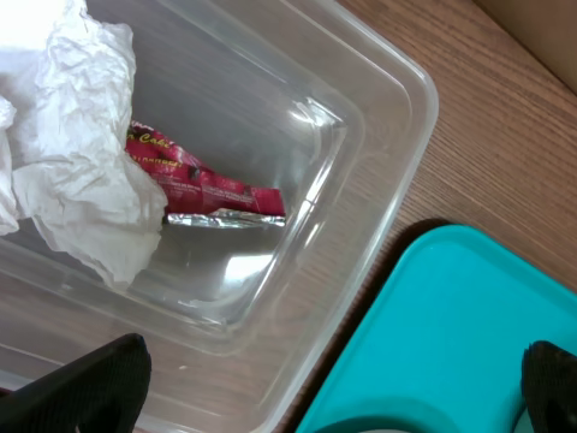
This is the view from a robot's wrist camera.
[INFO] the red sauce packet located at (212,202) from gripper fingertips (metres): 0.147
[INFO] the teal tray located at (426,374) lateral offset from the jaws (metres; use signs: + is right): 0.071
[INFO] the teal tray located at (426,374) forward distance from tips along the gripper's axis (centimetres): 15.3
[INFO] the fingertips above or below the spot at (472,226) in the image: below
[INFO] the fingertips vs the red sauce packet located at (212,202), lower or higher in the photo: lower
